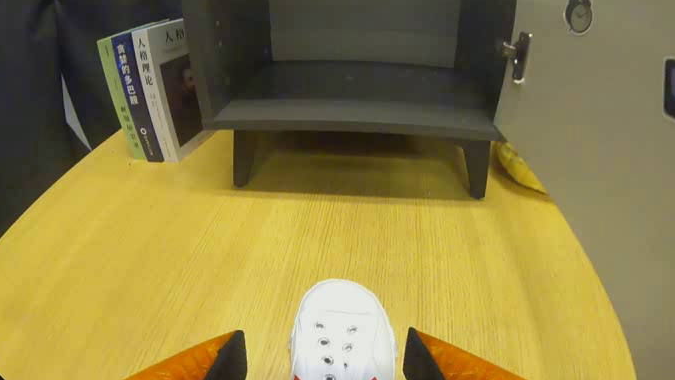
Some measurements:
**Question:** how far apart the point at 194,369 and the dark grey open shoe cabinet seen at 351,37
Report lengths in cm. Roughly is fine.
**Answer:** Estimated: 62 centimetres.

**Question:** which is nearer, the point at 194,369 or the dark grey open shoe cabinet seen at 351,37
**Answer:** The point at 194,369.

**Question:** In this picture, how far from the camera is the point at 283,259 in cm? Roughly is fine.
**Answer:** Roughly 33 centimetres from the viewpoint.

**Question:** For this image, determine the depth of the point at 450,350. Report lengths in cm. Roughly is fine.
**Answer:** 12 centimetres from the camera.

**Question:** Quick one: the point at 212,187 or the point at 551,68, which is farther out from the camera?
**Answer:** The point at 212,187, I'd say.

